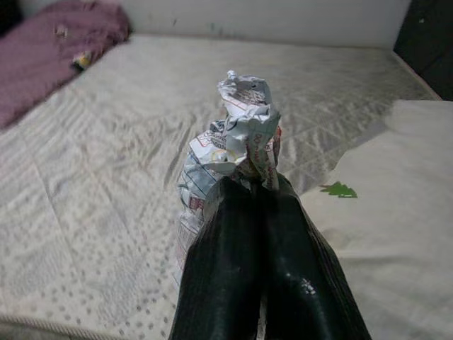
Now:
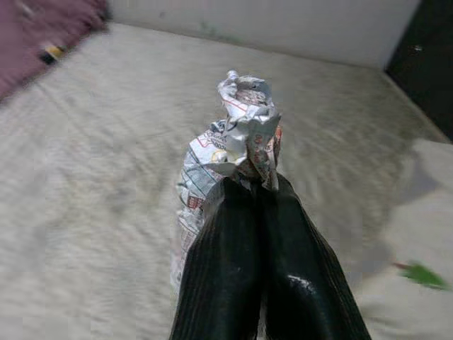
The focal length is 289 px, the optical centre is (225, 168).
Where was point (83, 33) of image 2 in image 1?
[108, 45]
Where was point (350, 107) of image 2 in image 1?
[346, 84]
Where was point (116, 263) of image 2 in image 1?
[115, 206]
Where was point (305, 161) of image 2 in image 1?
[290, 131]
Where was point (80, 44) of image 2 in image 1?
[105, 54]
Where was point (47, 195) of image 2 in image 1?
[69, 162]
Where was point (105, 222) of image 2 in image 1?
[109, 178]
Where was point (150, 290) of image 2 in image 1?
[138, 223]
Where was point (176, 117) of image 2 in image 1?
[178, 103]
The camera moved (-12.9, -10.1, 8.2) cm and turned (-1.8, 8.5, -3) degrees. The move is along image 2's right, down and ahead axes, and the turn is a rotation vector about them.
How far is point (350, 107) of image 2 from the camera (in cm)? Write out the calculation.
In image 1: (346, 84)
Lens distortion: small
Without the rotation = (346, 84) rotated by (1.8, -8.5, 3) degrees = (303, 84)
Parallax in x = 303 - 350 = -47 px
Pixels from centre = 303 - 225 = 78 px
Depth = (focal length × move right - pixels from centre × move ahead) / parallax = (289 × (-12.9) - 78 × 8.2) / (-47) = (-3728.1 - 639.6) / (-47) = -4367.7 / (-47) = 92.9 cm
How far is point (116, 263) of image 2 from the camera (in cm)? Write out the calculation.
In image 1: (115, 206)
Lens distortion: small
Without the rotation = (115, 206) rotated by (1.8, -8.5, 3) degrees = (61, 192)
Parallax in y = 192 - 263 = -71 px
Pixels from centre = 192 - 168 = 24 px
Depth = (focal length × move down - pixels from centre × move ahead) / parallax = (289 × (-10.1) - 24 × 8.2) / (-71) = (-2918.9 - 196.8) / (-71) = -3115.7 / (-71) = 43.9 cm
